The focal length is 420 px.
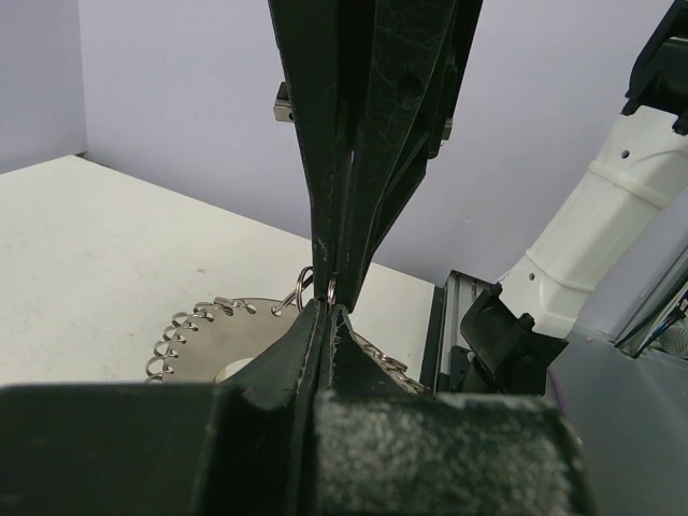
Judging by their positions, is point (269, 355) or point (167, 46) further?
point (167, 46)

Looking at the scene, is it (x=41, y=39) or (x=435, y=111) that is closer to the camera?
(x=435, y=111)

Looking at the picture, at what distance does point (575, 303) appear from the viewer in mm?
367

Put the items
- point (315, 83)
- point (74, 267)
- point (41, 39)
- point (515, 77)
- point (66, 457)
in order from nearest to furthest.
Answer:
point (66, 457)
point (315, 83)
point (74, 267)
point (515, 77)
point (41, 39)

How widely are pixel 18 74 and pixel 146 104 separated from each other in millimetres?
182

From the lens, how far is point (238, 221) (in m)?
0.71

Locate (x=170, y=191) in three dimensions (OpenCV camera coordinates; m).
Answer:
(-0.302, -0.125, 0.743)

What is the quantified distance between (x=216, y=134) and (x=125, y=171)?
22.8 centimetres

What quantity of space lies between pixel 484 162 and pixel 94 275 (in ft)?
1.83

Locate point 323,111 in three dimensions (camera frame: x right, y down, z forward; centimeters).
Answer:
(-0.6, -4.8, 13.4)

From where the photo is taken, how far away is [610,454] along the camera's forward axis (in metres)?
0.47

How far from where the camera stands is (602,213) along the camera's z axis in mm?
333

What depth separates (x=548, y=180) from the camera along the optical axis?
0.62m

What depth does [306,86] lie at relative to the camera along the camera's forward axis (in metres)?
0.13

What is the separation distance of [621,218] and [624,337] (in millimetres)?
431

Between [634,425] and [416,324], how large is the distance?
0.972 ft

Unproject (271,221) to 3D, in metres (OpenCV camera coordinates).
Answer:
(-0.130, -0.075, 0.782)

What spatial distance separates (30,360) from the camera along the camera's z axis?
0.39 meters

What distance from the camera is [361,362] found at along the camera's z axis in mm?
91

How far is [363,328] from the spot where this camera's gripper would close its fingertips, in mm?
413

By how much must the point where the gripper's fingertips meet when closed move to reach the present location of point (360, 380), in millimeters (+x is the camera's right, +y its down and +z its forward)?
(9, 5, -68)

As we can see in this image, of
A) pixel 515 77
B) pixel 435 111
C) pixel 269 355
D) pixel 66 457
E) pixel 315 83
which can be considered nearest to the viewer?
pixel 66 457

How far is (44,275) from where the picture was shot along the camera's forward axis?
0.49m

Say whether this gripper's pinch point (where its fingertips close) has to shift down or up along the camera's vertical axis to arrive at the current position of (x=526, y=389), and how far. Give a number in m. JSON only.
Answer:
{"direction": "down", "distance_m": 0.103}

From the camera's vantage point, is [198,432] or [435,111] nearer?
[198,432]

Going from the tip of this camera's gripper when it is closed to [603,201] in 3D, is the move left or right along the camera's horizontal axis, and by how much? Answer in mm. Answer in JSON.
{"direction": "right", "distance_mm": 213}

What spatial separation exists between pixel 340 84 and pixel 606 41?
56.7 centimetres
